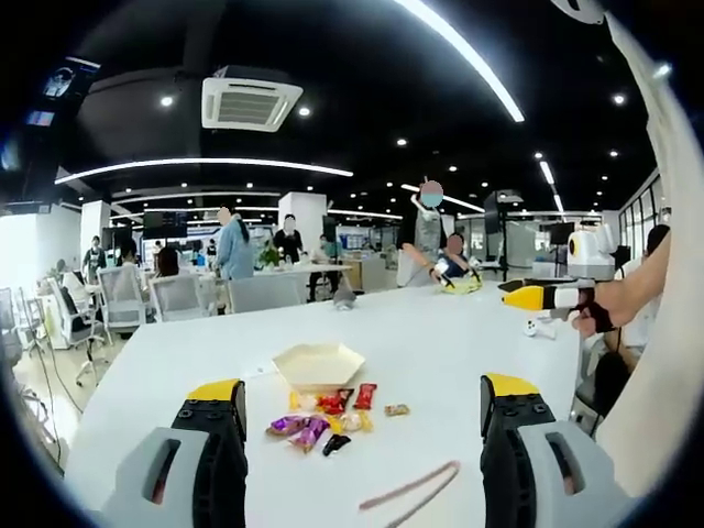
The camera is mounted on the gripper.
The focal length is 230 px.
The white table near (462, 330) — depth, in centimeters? Somewhere near 74.4 cm.
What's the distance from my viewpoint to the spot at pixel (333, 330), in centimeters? Around 80.4 cm.
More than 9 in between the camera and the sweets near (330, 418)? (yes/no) Yes
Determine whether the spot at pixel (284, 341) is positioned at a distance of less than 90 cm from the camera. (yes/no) Yes
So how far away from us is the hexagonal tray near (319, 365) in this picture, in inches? 21.0 in from the camera.
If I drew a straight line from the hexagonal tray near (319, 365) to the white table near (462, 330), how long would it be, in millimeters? They're about 506 mm apart.
